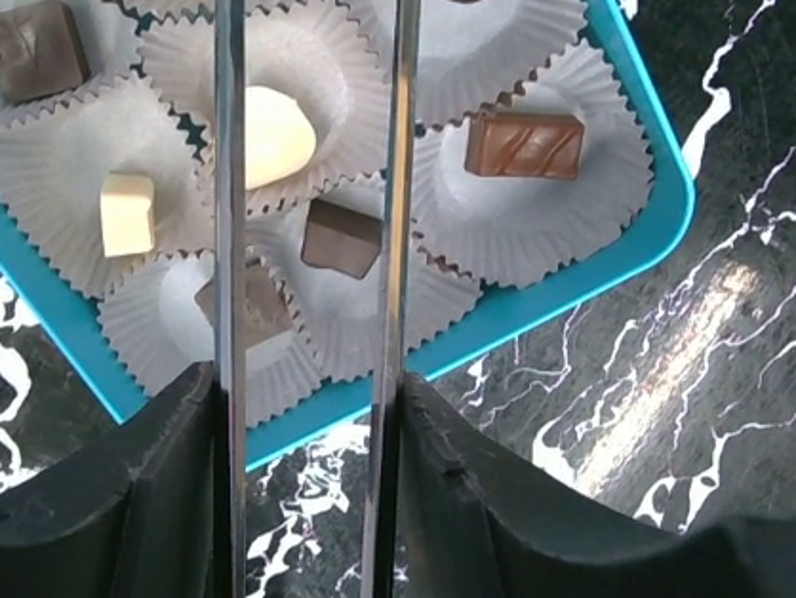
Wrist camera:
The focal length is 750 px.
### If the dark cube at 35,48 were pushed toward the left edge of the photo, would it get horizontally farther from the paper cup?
Yes.

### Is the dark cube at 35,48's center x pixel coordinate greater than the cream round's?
No.

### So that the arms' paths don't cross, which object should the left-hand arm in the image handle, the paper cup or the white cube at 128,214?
The white cube.

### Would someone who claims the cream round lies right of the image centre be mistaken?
Yes.

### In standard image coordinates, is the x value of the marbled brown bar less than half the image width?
No.

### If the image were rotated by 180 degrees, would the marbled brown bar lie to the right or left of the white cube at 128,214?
Left.

